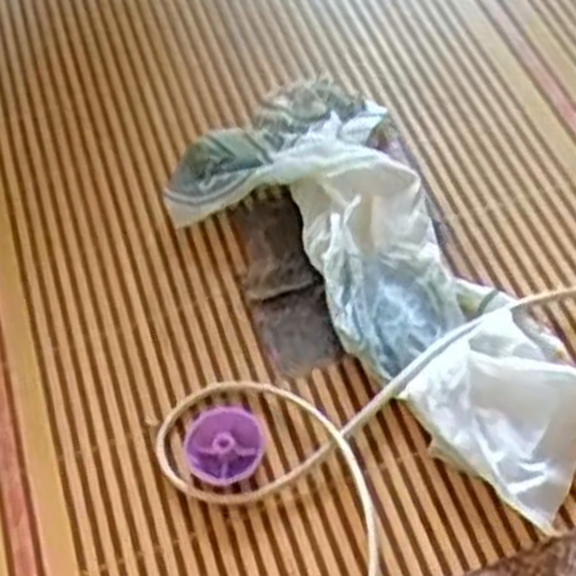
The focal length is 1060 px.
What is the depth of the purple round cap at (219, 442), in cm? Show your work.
Endpoints: (221, 405), (221, 488)
Physical size ≈ 3.7 cm
Size in pixels = 488 - 405 = 83 px
Distance = focal length × physical size / size in pixels = 1060 × 3.7 / 83 = 47.3 cm
